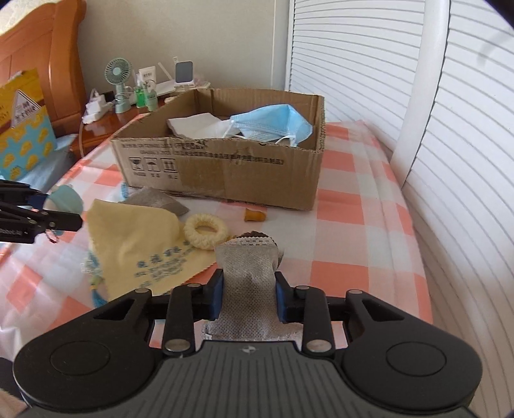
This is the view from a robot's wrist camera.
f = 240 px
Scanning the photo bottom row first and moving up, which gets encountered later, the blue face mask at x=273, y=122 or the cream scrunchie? The blue face mask
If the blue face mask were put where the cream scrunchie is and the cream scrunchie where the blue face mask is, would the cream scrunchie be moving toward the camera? No
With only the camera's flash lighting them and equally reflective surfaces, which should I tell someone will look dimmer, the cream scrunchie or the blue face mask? The blue face mask
